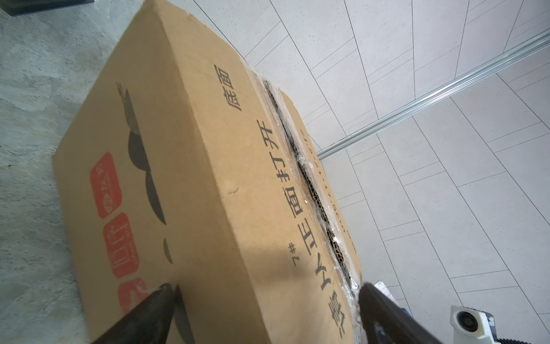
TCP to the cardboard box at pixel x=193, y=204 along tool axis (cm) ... 1.5
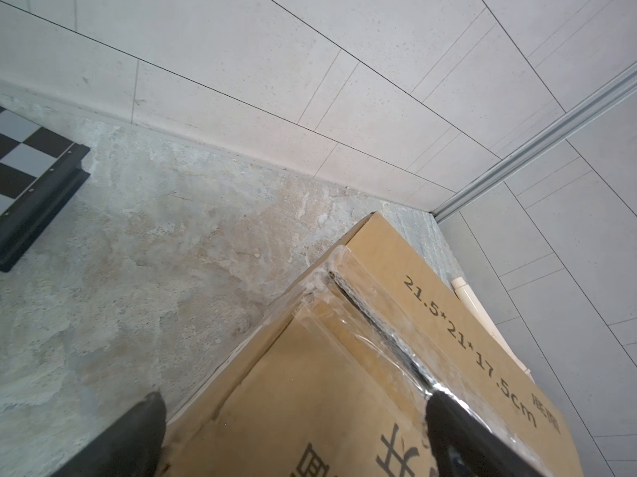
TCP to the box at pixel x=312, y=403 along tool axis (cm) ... 0.8
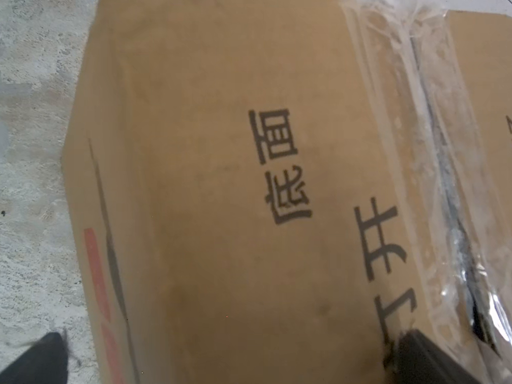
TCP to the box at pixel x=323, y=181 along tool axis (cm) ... 1.1
